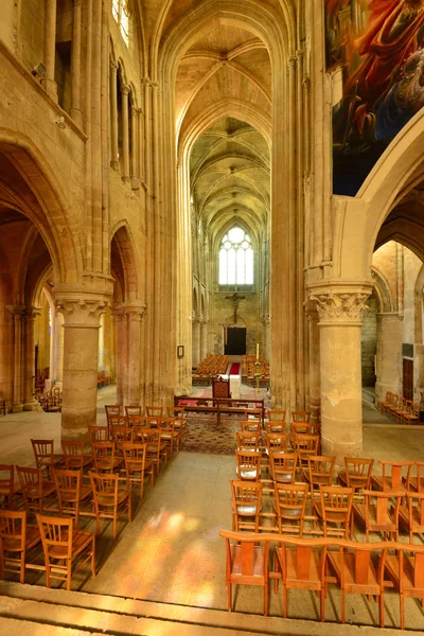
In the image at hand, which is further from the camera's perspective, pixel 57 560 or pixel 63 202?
pixel 63 202

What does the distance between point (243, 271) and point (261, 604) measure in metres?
40.8

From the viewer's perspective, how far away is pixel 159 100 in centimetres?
1488

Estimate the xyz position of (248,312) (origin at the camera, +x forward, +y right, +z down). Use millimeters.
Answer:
(42969, 4391, -700)

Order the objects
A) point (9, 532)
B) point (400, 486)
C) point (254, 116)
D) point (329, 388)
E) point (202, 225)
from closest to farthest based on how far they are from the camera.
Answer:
1. point (9, 532)
2. point (400, 486)
3. point (329, 388)
4. point (254, 116)
5. point (202, 225)

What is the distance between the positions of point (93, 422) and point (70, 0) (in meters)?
10.8

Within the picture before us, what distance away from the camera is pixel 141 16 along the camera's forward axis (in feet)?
45.0

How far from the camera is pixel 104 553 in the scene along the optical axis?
4727 millimetres

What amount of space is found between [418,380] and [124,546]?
15.1 metres

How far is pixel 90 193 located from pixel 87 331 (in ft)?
11.0

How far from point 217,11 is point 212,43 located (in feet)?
9.92

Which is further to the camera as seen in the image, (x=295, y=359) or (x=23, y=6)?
(x=295, y=359)

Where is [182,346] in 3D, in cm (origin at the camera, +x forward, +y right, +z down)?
(2080, -169, 163)

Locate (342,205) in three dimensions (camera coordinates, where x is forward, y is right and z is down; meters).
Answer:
(7.44, 2.72, -2.35)

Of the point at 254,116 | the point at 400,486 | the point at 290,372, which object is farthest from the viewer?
the point at 254,116

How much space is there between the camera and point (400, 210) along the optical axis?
523 inches

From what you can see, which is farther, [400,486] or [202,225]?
[202,225]

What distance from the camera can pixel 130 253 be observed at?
12.6 meters

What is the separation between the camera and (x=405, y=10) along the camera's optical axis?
634 cm

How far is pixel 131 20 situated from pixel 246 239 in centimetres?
3106

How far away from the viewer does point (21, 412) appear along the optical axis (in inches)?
551

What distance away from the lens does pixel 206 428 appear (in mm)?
11398

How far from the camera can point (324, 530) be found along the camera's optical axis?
4352 mm
